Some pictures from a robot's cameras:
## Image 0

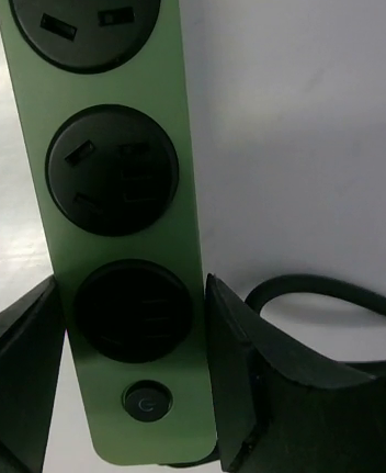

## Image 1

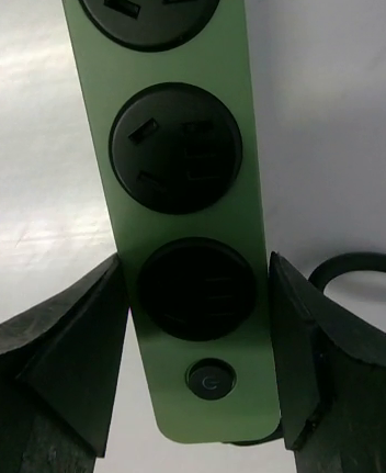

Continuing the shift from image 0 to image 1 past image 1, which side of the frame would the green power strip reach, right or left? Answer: right
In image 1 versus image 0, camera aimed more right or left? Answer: left
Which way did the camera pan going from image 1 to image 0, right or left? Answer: right
